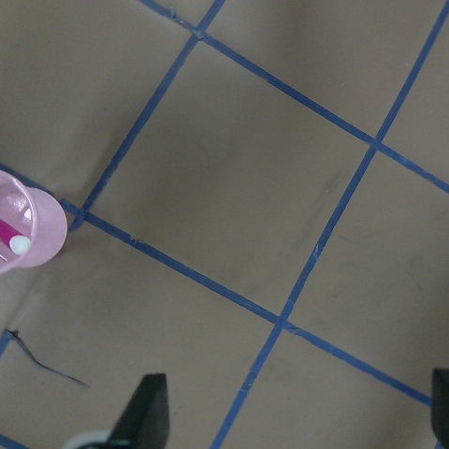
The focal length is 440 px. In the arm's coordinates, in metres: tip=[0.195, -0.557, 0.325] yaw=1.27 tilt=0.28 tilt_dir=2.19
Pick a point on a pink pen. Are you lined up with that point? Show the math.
Pink pen: at (6, 233)
Spot straight below the gripper: (227, 309)
Offset right in the picture ~ -0.196 m
Offset up in the picture ~ 0.078 m
Picture right, in the arm's axes = (cos(yaw), sin(yaw)) = (cos(1.27), sin(1.27)) = (0.296, 0.955)
Picture up, in the arm's axes = (-sin(yaw), cos(yaw)) = (-0.955, 0.296)
Move = offset right * picture right + offset up * picture up = -0.196 * (0.296, 0.955) + 0.078 * (-0.955, 0.296) = (-0.133, -0.164) m
New position = tip + move = (0.195, -0.557) + (-0.133, -0.164) = (0.062, -0.721) m
Length of the move = sqrt((-0.133)**2 + (-0.164)**2) = 0.211 m
Lined up (within 0.02 m)? 0.211 >= 0.02, so no
